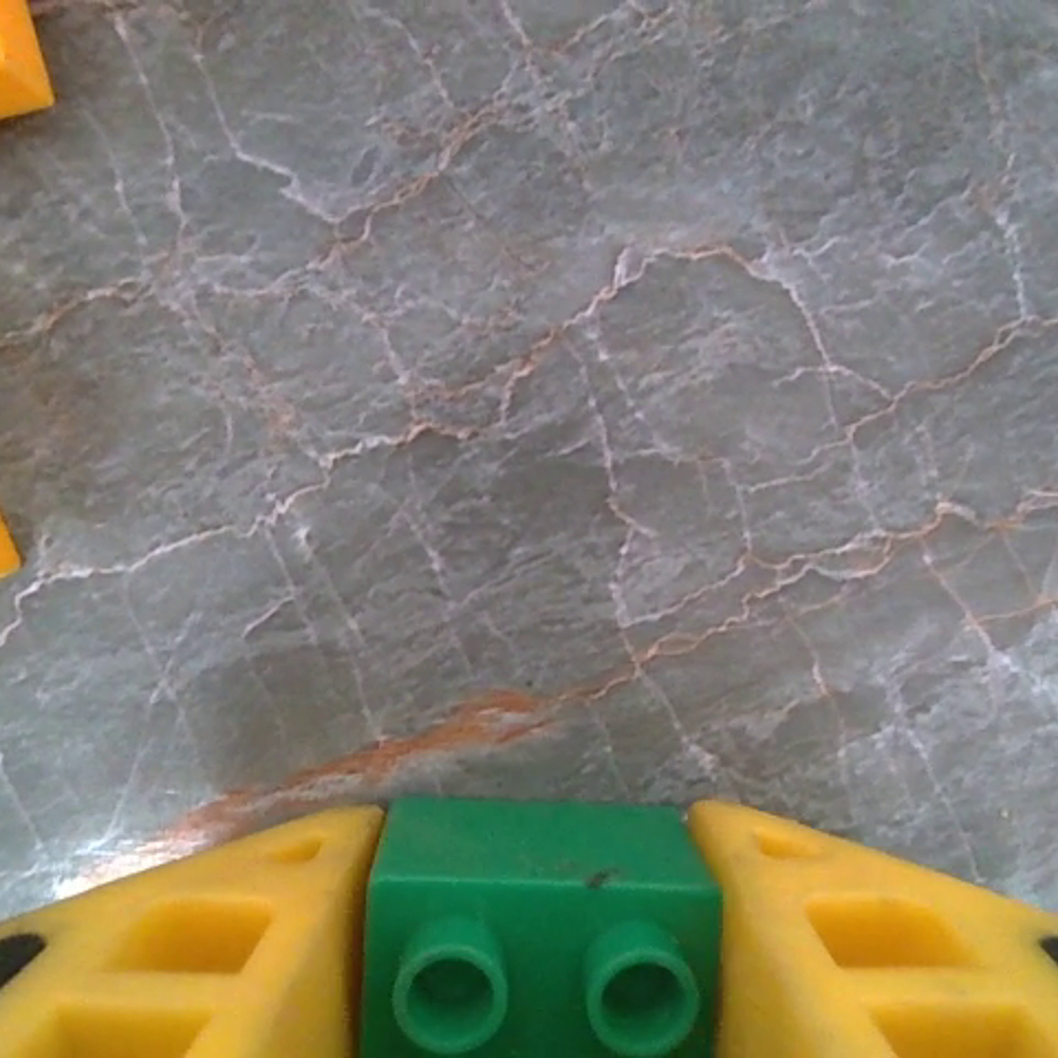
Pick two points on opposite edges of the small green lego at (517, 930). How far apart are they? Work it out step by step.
Actual size ≈ 3.1 cm
Opposite edges: (364, 925), (718, 937)
Size in pixels = √((718 - 364)² + (937 - 925)²) = 354 px
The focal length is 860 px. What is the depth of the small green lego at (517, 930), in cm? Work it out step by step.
Distance from the camera = focal length · actual size / size in pixels = 860 · 3.1 / 354 = 7.5 cm
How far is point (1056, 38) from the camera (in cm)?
9.3
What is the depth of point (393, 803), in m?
0.091
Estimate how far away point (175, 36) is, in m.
0.087
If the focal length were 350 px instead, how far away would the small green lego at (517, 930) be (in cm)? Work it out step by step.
Distance from the camera = focal length · actual size / size in pixels = 350 · 3.1 / 354 = 3.1 cm
